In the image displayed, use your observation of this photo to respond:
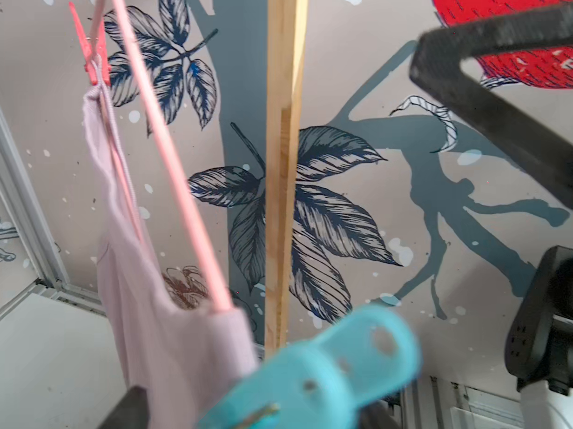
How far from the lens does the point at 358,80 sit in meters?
0.343

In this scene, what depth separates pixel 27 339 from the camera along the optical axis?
0.496 metres

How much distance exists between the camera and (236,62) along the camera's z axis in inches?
13.92

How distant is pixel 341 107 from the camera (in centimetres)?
35.9

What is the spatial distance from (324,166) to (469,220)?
0.173 metres

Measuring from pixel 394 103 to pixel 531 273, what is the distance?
0.254 meters

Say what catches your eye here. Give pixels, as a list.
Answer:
- teal clothespin (308,391)
- pink hanger (164,154)

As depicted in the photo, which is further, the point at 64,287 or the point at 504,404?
the point at 64,287

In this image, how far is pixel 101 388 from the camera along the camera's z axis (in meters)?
0.450

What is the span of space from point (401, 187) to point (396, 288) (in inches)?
5.87

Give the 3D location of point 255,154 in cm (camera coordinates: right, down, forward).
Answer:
(-4.3, -7.3, 40.6)

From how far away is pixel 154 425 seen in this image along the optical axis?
0.146m

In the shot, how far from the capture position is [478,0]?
296mm

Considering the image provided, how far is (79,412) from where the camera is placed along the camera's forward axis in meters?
0.419

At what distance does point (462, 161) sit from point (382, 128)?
8.8cm

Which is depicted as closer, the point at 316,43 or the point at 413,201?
the point at 316,43

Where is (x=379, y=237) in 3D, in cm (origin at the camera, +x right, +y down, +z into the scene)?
(11.7, 2.8, 43.2)

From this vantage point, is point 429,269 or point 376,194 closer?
point 376,194
